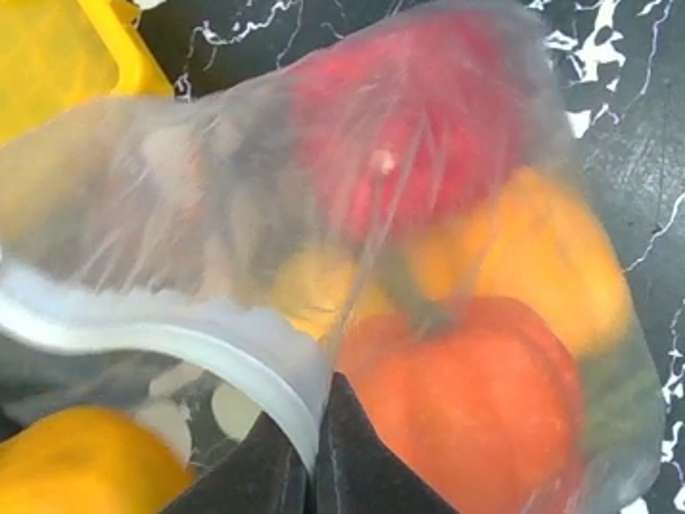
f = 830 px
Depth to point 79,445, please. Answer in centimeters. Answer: Approx. 15.0 centimeters
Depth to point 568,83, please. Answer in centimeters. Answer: Approx. 37.9 centimeters
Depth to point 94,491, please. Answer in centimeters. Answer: Approx. 14.3 centimeters
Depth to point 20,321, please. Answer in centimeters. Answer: Approx. 14.3 centimeters
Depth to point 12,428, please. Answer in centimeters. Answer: Approx. 18.0 centimeters
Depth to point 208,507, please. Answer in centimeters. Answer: Approx. 8.6 centimeters
